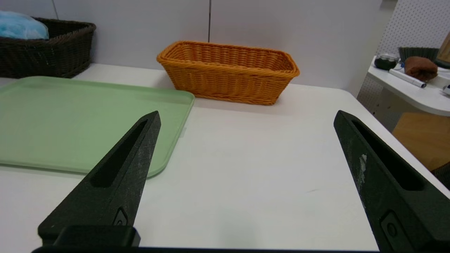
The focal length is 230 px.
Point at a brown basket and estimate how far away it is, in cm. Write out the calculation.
Location: (224, 72)
Opposite edges: (163, 66), (291, 79)
Size in pixels = √((291 - 163)² + (79 - 66)²) = 129 px
Real size ≈ 25.3 cm
Distance = focal length · real size / size in pixels = 230 · 25.3 / 129 = 45.1 cm
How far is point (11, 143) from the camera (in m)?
0.321
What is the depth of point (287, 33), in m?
0.577
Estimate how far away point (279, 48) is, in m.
0.598
